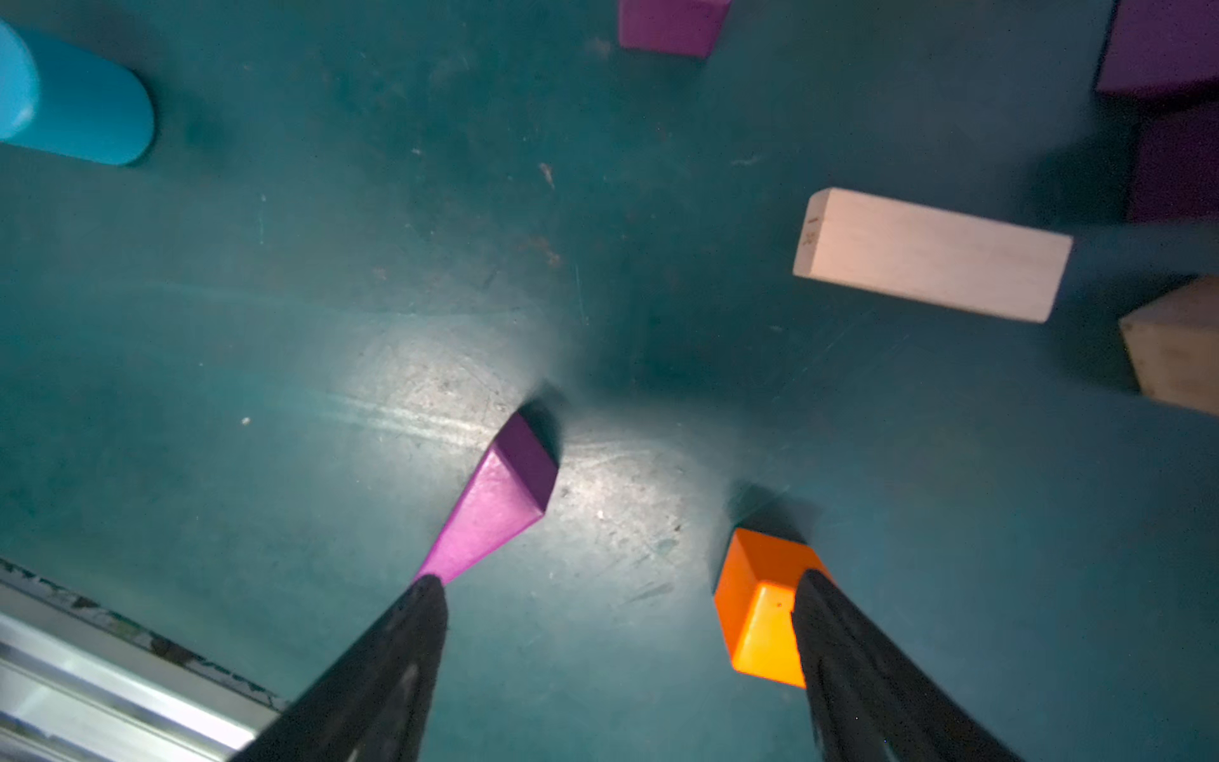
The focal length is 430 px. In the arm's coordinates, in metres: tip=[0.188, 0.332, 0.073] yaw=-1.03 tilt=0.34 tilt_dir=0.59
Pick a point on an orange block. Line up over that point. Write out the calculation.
Orange block: at (759, 606)
Where the gripper would land: (614, 486)
Offset right in the image ≈ 0.044 m
Offset up in the image ≈ -0.023 m
Image right, in the arm's axes = (cos(yaw), sin(yaw)) = (cos(-1.03), sin(-1.03)) = (0.515, -0.857)
Image up, in the arm's axes = (-sin(yaw), cos(yaw)) = (0.857, 0.515)
Move = offset right × image right + offset up × image up = 0.044 × (0.515, -0.857) + (-0.023) × (0.857, 0.515) = (0.003, -0.050) m
Target = tip + move = (0.188, 0.332) + (0.003, -0.050) = (0.191, 0.282) m
Distance to move = √(0.003² + (-0.050)²) = 0.050 m
Lined up before moving (within 0.02 m)? 0.050 ≥ 0.02, so no
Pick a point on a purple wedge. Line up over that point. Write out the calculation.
Purple wedge: at (501, 501)
Where the gripper would land: (614, 486)
Offset right in the image ≈ -0.033 m
Offset up in the image ≈ 0.008 m (measured parallel to the ground, though from here the point appears below the landing spot)
Image right, in the arm's axes = (cos(yaw), sin(yaw)) = (cos(-1.03), sin(-1.03)) = (0.515, -0.857)
Image up, in the arm's axes = (-sin(yaw), cos(yaw)) = (0.857, 0.515)
Move = offset right × image right + offset up × image up = -0.033 × (0.515, -0.857) + 0.008 × (0.857, 0.515) = (-0.010, 0.032) m
Target = tip + move = (0.188, 0.332) + (-0.010, 0.032) = (0.178, 0.364) m
Distance to move = √((-0.010)² + 0.032²) = 0.034 m
Lined up before moving (within 0.02 m)? 0.034 ≥ 0.02, so no
